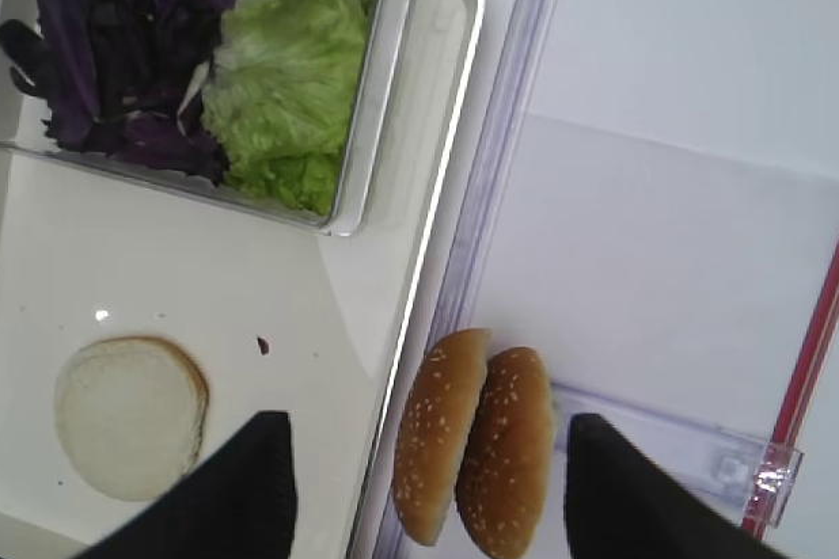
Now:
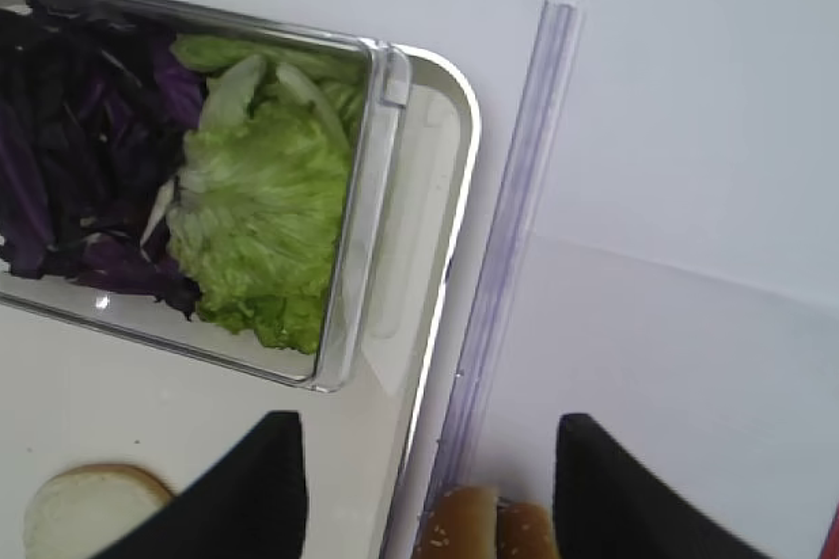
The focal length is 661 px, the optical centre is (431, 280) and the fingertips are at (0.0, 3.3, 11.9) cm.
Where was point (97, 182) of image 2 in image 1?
[140, 61]
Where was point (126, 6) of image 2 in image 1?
out of view
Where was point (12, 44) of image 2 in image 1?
out of view
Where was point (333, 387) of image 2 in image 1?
[348, 232]
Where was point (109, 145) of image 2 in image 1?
[154, 25]
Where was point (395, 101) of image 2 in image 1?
out of view
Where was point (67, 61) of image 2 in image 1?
out of view
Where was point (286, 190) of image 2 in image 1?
[310, 62]
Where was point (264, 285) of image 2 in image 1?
[286, 147]
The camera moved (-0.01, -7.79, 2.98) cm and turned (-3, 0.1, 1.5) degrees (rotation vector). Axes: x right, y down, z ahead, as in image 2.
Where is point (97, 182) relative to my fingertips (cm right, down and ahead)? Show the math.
In image 1: (140, 61)
Lens distortion: small
Corrected for the turn = (140, 61) rotated by (3, -0.1, -1.5) degrees = (127, 30)
Parallax in y = 30 − 182 = -152 px
Pixels from centre = 30 − 280 = -250 px
Depth = (focal length × move down − pixels from centre × move ahead) / parallax = (661 × (-7.79) − (-250) × 2.98) / (-152) = (-5149.19 − (-745)) / (-152) = -4404.19 / (-152) = 29.0 cm
Right of the camera = (x − centre x) × depth / focal length = (97 − 431) × 29.0 / 661 = -14.7 cm
Down from the camera = (y − centre y) × depth / focal length = (182 − 280) × 29.0 / 661 = -4.3 cm
From the fingertips = (right, down, depth) − fingertips = (-14.7, -4.3, 29.0) − (0.0, 3.3, 11.9) = (-14.7, -7.6, 17.1) cm
Would closing now pinch that exact spot? no
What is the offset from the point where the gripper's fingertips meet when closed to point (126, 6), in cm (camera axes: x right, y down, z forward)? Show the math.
In image 1: out of view, so can't triangulate
Estimated depth ≈ 27.0 cm
Right of the camera ≈ -12.3 cm
Down from the camera ≈ -11.1 cm
From the fingertips = (right, down, depth) − fingertips = (-12.3, -11.1, 27.0) − (0.0, 3.3, 11.9) = (-12.3, -14.4, 15.1) cm
Would closing now pinch that exact spot? no
